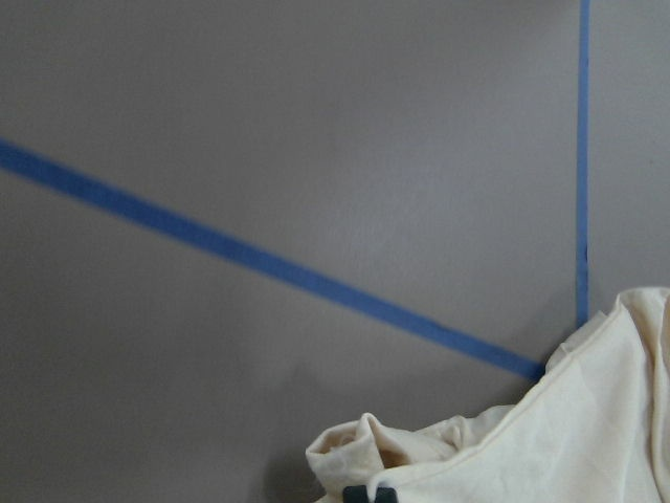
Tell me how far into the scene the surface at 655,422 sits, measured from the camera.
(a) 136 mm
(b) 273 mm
b
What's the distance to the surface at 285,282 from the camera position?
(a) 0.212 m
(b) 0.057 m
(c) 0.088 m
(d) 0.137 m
a
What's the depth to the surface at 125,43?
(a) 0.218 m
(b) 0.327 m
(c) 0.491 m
a
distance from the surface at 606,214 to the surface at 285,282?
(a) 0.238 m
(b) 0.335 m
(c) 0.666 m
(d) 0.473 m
a
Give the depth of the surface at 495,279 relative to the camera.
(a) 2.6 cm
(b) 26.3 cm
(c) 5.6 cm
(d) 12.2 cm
b
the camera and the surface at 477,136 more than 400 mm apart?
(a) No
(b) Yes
a
